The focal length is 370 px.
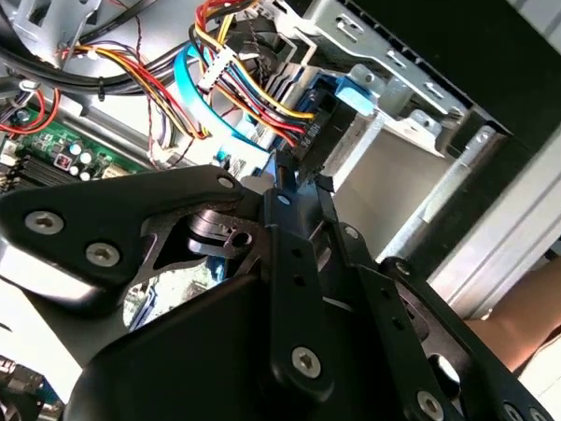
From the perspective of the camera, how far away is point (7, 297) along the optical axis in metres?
0.07

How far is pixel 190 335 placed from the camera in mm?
67

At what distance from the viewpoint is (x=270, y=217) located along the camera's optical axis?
0.11 meters

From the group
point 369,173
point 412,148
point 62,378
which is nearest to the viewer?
point 62,378

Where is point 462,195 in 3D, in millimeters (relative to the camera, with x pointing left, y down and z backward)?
(-84, -7, -172)

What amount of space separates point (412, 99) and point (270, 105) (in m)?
0.07

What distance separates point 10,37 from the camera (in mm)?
181

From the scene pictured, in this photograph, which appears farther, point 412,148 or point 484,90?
point 412,148

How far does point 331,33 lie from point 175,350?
0.415 feet

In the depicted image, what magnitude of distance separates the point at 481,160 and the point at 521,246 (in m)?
0.31

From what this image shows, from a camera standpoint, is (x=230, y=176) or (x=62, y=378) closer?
(x=62, y=378)

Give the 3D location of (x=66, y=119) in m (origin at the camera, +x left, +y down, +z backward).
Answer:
(0.171, -0.072, -0.290)

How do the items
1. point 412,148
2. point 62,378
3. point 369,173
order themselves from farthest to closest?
point 369,173 > point 412,148 > point 62,378

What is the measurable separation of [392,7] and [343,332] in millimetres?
118

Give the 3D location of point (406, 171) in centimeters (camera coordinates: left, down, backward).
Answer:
(-8.0, -2.5, -23.6)

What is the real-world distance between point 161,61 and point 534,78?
205 millimetres

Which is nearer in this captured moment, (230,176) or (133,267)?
(133,267)

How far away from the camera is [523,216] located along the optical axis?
1.298ft

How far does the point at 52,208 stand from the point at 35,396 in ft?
1.15

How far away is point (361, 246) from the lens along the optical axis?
0.12m

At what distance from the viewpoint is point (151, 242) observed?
8.9 centimetres

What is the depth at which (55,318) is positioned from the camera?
0.07 meters

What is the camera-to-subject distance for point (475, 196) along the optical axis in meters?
0.17
